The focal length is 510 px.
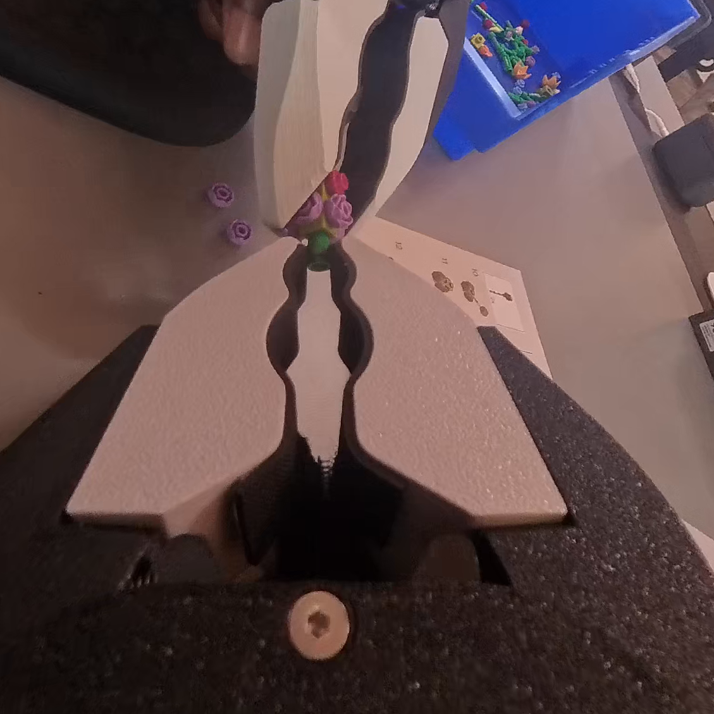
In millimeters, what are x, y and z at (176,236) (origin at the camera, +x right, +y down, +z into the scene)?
(-64, -43, 171)

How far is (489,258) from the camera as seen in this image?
0.280 metres

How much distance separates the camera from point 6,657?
5.1 cm

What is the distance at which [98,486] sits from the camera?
0.069 metres

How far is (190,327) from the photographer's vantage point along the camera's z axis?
9.3 centimetres

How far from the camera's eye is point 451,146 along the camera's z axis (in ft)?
0.924

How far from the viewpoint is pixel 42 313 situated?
0.139 meters

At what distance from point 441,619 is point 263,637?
0.018 m

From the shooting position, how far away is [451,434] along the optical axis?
0.259ft

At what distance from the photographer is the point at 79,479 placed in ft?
0.227

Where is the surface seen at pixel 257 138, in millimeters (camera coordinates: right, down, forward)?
(-26, -57, 122)

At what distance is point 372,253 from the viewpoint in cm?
11.6

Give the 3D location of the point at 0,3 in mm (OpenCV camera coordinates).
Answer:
(-113, -112, 139)
